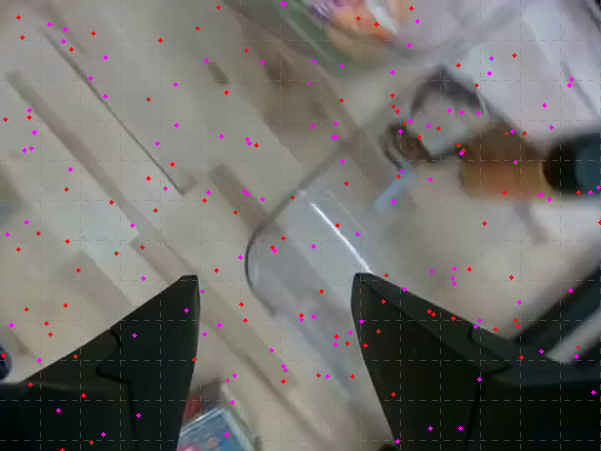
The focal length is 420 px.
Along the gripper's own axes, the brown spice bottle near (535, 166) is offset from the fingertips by 7 inches right, 0 inches up and 6 inches forward.
